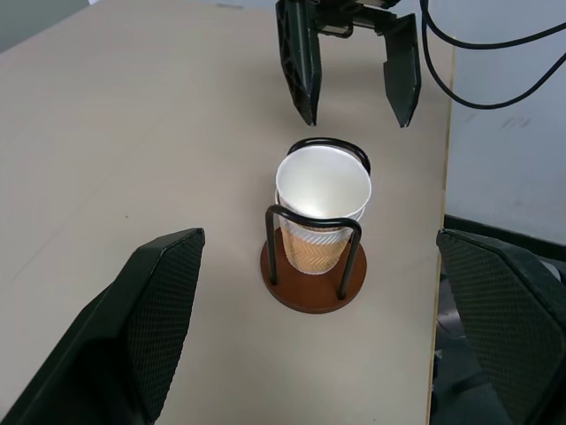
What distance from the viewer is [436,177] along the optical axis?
0.42 m

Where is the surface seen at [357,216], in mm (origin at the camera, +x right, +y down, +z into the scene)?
(53, 1, 251)

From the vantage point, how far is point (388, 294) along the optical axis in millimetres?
324

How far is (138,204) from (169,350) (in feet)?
1.17

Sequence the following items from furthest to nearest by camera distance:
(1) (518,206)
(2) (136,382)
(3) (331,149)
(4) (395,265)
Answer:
(1) (518,206)
(4) (395,265)
(3) (331,149)
(2) (136,382)

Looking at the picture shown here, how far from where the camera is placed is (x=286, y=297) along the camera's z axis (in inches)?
12.32

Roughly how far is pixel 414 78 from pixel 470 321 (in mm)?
186

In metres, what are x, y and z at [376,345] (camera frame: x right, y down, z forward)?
(0.079, 0.112, 0.295)

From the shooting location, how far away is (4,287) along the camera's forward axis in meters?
0.34

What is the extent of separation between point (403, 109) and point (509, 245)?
7.02 inches

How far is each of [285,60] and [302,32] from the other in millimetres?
23

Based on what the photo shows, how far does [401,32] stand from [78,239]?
0.36m

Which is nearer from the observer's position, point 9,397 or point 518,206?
point 9,397

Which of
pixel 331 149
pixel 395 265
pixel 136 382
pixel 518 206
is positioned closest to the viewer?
pixel 136 382

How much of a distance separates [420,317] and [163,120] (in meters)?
0.42

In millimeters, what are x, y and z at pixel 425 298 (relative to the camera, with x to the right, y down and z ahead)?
(132, 78, 321)

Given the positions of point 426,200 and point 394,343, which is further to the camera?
point 426,200

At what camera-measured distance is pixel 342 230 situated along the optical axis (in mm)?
248

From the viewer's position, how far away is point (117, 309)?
6.2cm

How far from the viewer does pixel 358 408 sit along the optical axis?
10.44 inches

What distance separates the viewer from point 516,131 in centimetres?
79.8

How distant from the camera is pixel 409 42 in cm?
23.1

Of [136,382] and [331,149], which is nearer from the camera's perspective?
[136,382]
